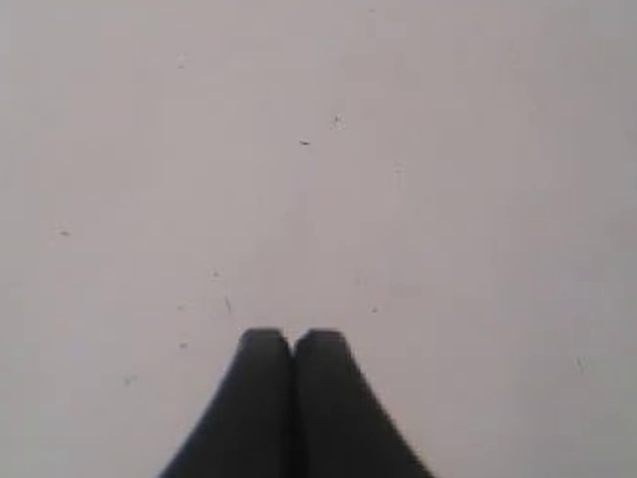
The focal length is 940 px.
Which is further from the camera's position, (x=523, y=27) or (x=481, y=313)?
(x=523, y=27)

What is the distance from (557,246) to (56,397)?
5.77 inches

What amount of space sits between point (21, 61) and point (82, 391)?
0.524 ft

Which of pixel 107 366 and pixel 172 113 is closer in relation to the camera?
pixel 107 366

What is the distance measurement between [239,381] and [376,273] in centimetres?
17.6

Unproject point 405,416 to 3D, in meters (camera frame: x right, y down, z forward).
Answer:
(0.022, 0.045, 0.245)

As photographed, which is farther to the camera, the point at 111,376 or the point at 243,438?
the point at 111,376

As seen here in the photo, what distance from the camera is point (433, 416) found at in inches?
9.56

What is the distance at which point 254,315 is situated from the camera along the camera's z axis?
26.9cm

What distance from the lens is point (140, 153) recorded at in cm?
32.0

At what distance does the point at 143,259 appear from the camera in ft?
0.946

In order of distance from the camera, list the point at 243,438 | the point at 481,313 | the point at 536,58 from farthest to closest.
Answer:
the point at 536,58 > the point at 481,313 > the point at 243,438

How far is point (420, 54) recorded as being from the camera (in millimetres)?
337

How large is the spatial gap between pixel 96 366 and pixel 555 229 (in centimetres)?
13.7

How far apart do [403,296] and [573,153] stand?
0.075 m

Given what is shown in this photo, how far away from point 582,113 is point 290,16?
12.0cm

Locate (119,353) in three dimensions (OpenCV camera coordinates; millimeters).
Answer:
(-56, 32, 268)

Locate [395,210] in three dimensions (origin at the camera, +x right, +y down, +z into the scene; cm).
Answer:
(2.4, -0.9, 28.9)

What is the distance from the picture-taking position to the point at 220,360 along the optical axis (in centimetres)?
26.1

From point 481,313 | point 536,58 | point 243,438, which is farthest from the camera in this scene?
point 536,58

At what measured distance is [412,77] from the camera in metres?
0.329

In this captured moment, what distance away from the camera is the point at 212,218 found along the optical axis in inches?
11.63

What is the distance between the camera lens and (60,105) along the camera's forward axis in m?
0.342
